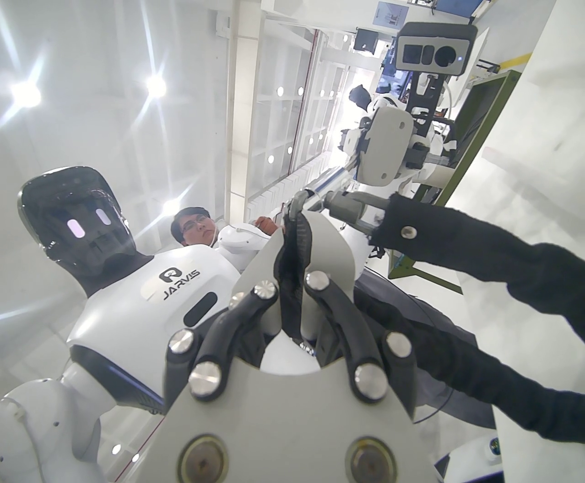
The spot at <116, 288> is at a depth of 0.36 m.
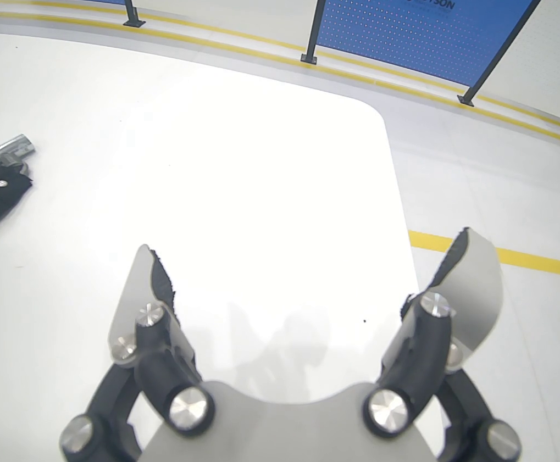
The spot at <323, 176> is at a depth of 0.31 m.
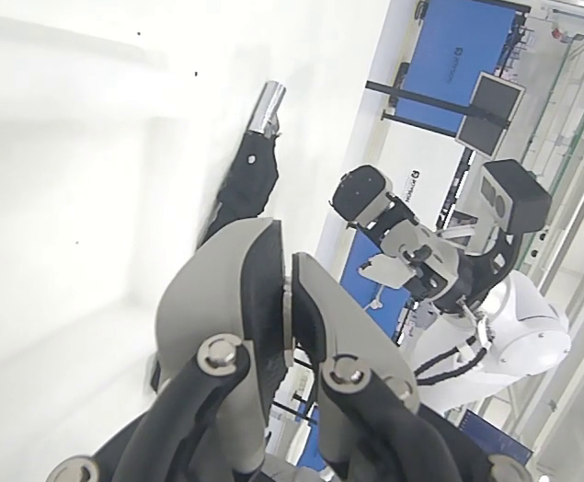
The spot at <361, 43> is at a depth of 0.65 m.
